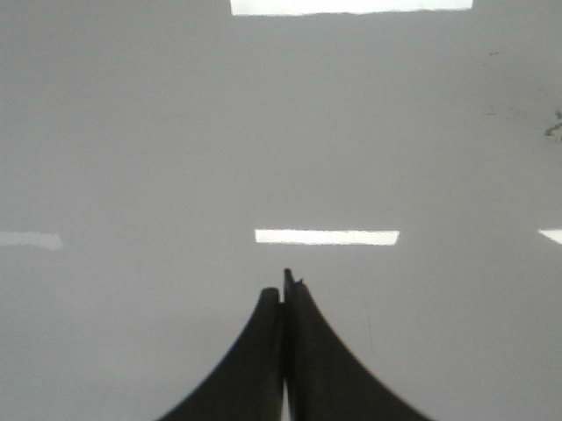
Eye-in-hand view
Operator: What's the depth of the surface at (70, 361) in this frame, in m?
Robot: 0.367
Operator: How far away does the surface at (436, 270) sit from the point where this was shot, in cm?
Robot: 35.8
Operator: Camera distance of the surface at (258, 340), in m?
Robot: 0.085
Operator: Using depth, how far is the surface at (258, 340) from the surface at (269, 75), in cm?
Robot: 34.6
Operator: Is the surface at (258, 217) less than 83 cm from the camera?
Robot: yes
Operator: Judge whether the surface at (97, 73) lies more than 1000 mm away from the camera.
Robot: no
